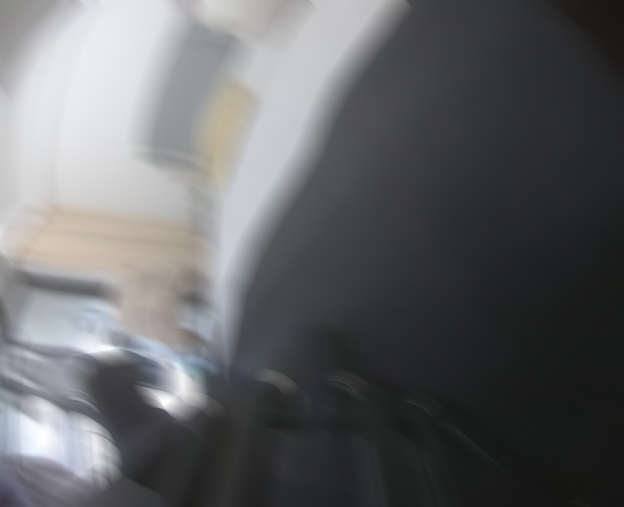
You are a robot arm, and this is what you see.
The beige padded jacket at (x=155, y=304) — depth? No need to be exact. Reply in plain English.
I'd say 1.10 metres.
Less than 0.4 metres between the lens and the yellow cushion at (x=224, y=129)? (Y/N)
N
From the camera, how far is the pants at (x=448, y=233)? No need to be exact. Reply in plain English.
That's 0.09 metres.
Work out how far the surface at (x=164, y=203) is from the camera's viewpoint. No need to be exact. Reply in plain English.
It's 1.76 metres away.
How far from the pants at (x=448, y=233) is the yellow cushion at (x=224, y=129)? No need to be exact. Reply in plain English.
It's about 0.88 metres.
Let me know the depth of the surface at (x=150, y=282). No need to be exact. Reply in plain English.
1.16 metres from the camera.
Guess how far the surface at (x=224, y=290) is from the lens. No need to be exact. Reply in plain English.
About 0.44 metres from the camera.
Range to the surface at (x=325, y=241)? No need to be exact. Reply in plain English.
0.15 metres from the camera.
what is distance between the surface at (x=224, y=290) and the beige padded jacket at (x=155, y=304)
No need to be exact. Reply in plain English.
They're about 0.97 metres apart.
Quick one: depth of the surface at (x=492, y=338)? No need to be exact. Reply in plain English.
Around 0.07 metres.
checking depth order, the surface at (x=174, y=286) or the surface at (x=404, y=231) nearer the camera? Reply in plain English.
The surface at (x=404, y=231) is nearer the lens.
